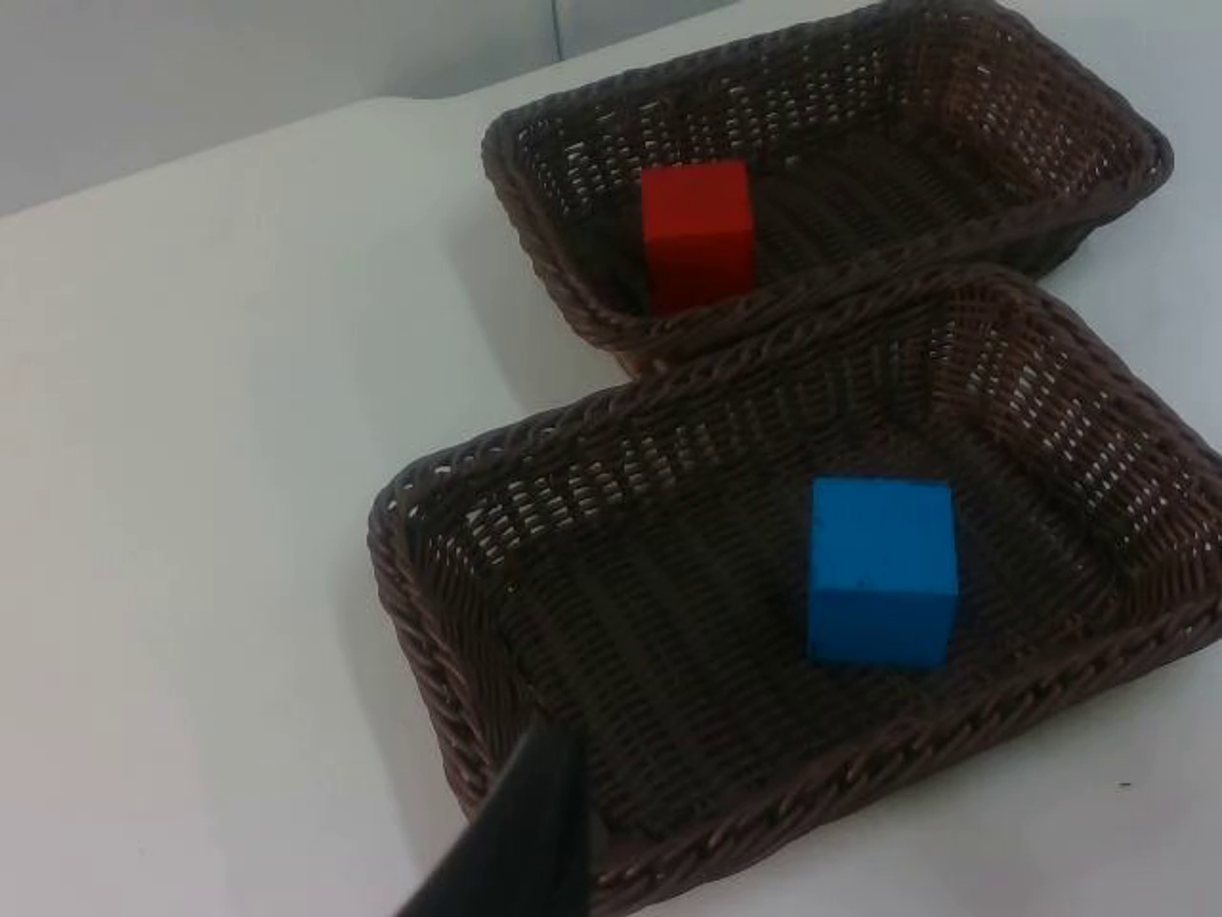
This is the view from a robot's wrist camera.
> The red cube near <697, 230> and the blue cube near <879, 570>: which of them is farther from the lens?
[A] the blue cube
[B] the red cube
B
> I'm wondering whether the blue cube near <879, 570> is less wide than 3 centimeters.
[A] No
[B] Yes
A
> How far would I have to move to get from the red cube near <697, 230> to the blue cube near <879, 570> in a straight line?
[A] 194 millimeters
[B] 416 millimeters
A
